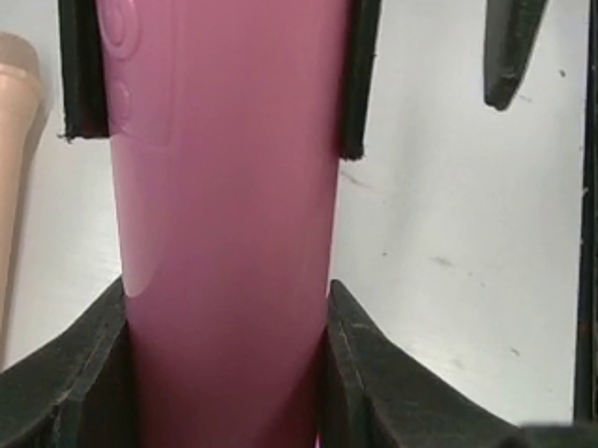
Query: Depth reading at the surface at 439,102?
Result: Roughly 49.8 centimetres.
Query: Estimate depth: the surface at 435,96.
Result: Roughly 50.0 centimetres.
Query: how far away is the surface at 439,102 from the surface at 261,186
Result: Roughly 41.8 centimetres.
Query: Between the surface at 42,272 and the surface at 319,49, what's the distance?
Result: Roughly 34.8 centimetres.
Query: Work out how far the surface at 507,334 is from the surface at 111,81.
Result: Roughly 37.7 centimetres.
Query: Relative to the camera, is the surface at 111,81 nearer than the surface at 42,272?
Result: Yes.
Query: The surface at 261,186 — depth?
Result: Roughly 9.9 centimetres.
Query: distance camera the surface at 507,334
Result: Roughly 43.6 centimetres.
